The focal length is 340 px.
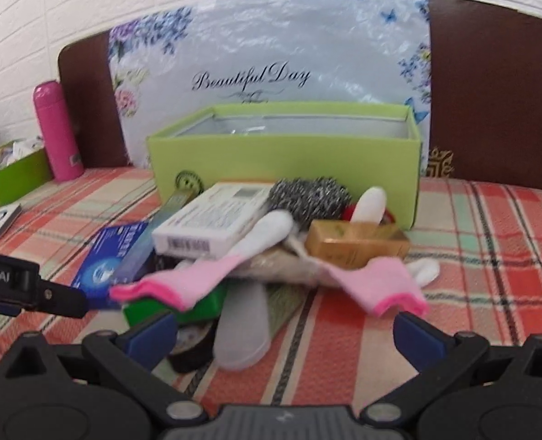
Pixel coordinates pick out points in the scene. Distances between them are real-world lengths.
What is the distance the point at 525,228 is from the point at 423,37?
25.1cm

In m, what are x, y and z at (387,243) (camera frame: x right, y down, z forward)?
(0.086, 0.017, 0.241)

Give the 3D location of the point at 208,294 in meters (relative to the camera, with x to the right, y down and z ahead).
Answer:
(-0.036, 0.042, 0.187)

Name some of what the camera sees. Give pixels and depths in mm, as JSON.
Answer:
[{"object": "gold box", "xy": [356, 241], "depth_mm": 236}, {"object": "lime-green box", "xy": [283, 154], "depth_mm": 299}, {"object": "translucent case", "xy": [244, 327], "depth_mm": 193}, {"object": "white carton", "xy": [214, 220], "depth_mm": 249}, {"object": "steel scourer", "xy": [310, 197], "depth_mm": 269}]

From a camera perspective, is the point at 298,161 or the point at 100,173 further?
the point at 100,173

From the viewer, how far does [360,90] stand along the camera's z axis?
39.5 centimetres

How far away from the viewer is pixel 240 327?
0.632 feet

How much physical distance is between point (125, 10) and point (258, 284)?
0.512 m

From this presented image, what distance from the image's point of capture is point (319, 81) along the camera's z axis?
40.6cm

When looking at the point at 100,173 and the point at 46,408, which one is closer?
the point at 46,408

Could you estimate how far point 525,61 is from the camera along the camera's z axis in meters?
0.302

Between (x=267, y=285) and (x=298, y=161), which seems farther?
(x=298, y=161)

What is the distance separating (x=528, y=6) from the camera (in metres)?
0.278

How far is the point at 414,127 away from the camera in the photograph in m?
0.297

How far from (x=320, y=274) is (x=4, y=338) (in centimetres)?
27.1

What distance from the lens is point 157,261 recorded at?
24.8cm

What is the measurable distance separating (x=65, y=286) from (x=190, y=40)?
39.2 centimetres

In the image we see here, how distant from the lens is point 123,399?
0.182 ft
